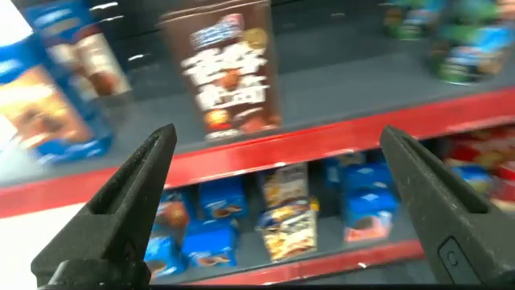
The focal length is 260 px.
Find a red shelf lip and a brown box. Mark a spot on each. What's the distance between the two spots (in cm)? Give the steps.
Red shelf lip: at (481, 109), depth ≈ 32.2 cm
Brown box: at (217, 31), depth ≈ 23.4 cm
Offset in the image plane ≈ 31.8 cm
Depth offset = 32.2 - 23.4 = 8.8 cm
Straight-line distance = √(offset in the image plane² + depth offset²) = √(31.8² + 8.8²) = 33.0 cm
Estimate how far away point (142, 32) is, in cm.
48.9
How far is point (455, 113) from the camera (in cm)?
32.1
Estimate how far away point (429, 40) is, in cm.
42.4
